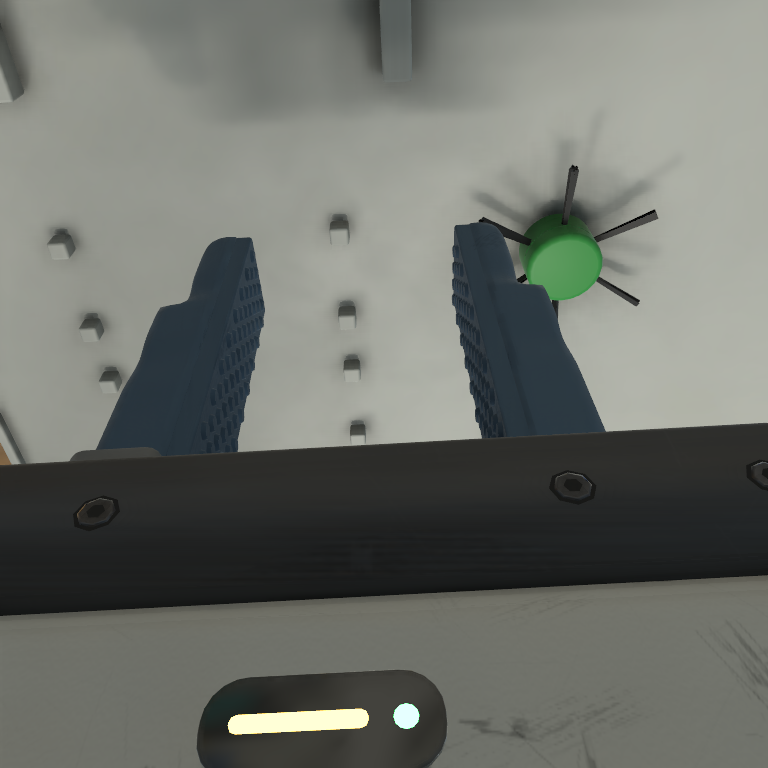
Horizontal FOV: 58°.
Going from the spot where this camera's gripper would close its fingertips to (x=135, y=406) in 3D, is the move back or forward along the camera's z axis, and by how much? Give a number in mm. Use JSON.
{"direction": "back", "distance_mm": 54}

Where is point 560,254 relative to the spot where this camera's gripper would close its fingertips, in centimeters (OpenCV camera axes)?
(6.1, -1.3, 5.1)

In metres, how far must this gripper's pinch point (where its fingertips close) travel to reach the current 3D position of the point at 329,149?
0.064

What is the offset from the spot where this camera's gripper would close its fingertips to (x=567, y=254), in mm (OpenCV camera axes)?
(63, -13, 51)

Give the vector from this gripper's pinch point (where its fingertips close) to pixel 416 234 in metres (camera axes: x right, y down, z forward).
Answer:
(0.017, -0.022, 0.064)

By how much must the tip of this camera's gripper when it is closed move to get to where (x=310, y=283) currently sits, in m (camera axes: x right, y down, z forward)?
(-0.019, -0.007, 0.074)

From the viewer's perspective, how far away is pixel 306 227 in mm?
223

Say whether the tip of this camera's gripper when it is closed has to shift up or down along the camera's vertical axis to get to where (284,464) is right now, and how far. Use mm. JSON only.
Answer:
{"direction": "down", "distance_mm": 36}

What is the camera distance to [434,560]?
0.216 feet

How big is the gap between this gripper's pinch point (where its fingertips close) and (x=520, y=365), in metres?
0.064

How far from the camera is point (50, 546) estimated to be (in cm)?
7.0

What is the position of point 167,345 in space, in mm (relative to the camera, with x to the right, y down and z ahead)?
(-38, -7, 120)

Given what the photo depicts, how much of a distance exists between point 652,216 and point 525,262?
4.0cm

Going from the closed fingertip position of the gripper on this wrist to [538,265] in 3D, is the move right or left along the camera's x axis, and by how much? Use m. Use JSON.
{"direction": "right", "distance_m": 0.055}

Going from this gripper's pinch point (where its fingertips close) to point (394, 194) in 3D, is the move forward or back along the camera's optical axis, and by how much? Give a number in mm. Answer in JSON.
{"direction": "forward", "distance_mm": 55}

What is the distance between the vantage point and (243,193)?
21.6cm

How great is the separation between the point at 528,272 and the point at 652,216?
40 mm

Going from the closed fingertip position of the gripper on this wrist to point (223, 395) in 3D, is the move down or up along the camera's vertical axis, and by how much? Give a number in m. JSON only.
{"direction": "down", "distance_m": 0.029}

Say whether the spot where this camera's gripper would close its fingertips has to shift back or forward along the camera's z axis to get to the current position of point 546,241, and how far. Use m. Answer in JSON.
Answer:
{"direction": "forward", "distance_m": 0.050}

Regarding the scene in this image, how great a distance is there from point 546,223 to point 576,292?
2.4cm
